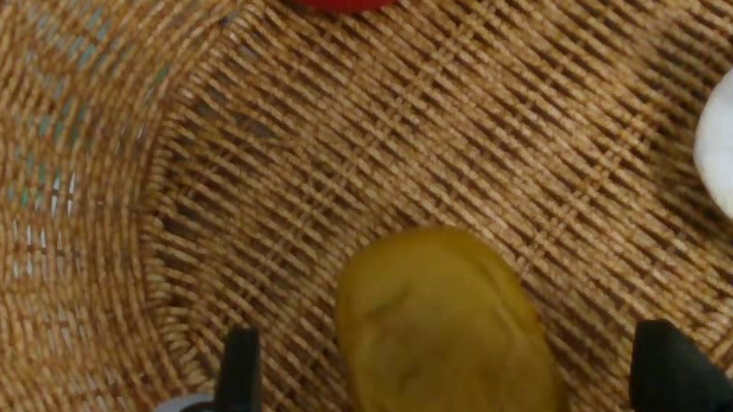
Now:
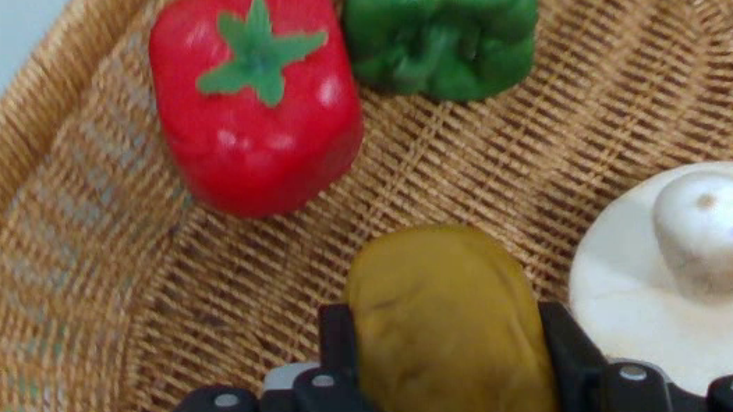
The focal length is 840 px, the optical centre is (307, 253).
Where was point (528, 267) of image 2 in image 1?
[639, 115]
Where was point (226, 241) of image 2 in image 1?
[285, 42]
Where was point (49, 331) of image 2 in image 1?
[67, 111]
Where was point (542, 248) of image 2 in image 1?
[659, 96]
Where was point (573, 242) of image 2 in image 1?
[697, 93]
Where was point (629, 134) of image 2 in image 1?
out of view
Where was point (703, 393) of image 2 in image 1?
out of view
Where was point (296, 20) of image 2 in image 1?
out of view
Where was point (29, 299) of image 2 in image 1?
[49, 67]
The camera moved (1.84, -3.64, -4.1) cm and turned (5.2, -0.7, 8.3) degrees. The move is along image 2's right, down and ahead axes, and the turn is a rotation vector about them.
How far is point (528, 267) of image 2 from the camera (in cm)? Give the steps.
In image 1: (639, 115)
Lens distortion: small
Without the rotation = (639, 115) rotated by (-5.2, 0.7, -8.3) degrees = (629, 145)
Shift in y = 145 - 267 = -122 px
Pixels from centre = 145 - 253 = -108 px
Depth = (focal length × move down - pixels from centre × move ahead) / shift = (840 × (-3.64) - (-108) × (-4.1)) / (-122) = (-3057.6 - 442.8) / (-122) = -3500.4 / (-122) = 28.7 cm
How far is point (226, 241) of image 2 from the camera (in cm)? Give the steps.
In image 1: (285, 42)
Lens distortion: small
Without the rotation = (285, 42) rotated by (-5.2, 0.7, -8.3) degrees = (271, 126)
Shift in y = 126 - 241 = -115 px
Pixels from centre = 126 - 253 = -127 px
Depth = (focal length × move down - pixels from centre × move ahead) / shift = (840 × (-3.64) - (-127) × (-4.1)) / (-115) = (-3057.6 - 520.7) / (-115) = -3578.3 / (-115) = 31.1 cm
